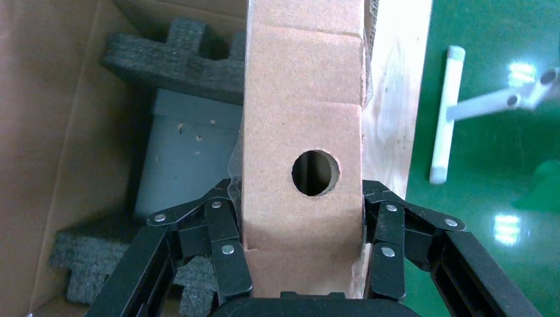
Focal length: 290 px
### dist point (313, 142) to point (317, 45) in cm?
4.1 cm

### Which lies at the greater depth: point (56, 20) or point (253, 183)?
point (56, 20)

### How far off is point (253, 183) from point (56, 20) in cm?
31.7 cm

